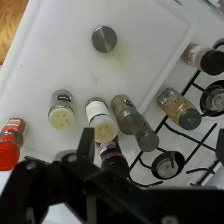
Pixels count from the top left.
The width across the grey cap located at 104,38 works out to 4.5 centimetres.
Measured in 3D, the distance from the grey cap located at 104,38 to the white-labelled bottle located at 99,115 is 13.5 centimetres.
